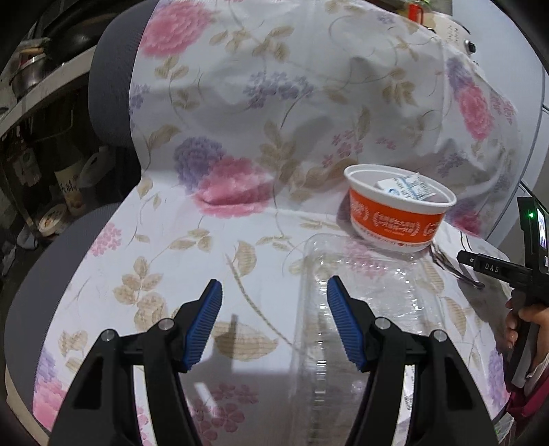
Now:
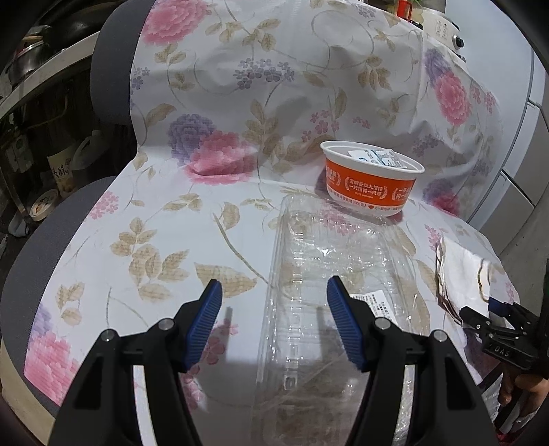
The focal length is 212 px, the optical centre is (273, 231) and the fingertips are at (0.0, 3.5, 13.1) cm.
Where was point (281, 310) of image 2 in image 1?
[306, 377]
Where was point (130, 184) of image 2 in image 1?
[134, 214]
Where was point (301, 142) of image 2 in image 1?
[322, 167]
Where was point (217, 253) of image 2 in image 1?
[232, 306]
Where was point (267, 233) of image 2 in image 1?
[288, 279]
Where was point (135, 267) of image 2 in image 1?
[140, 319]
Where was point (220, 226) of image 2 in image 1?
[234, 271]
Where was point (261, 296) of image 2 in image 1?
[284, 360]
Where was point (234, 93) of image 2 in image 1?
[246, 113]
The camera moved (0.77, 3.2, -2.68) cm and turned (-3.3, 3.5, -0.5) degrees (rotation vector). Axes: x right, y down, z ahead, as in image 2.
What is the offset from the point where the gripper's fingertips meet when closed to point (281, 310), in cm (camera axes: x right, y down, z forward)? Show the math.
Same point in image 1: (306, 377)
Lens distortion: too large to triangulate
Depth ≈ 15.5 cm
Right of the camera ≈ 0.6 cm
Down from the camera ≈ 6.1 cm
From the fingertips = (right, down, depth) - fingertips = (0.6, 6.1, 15.5) - (0.0, 3.5, 13.1) = (0.6, 2.6, 2.4) cm
Between the fingers? no
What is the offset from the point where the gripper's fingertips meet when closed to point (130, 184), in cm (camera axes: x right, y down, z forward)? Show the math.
Same point in image 1: (134, 214)
Lens distortion: too large to triangulate
Depth ≈ 25.3 cm
Right of the camera ≈ -21.1 cm
Down from the camera ≈ -6.9 cm
From the fingertips = (right, down, depth) - fingertips = (-21.1, -6.9, 25.3) - (0.0, 3.5, 13.1) = (-21.1, -10.4, 12.2) cm
Between the fingers? no
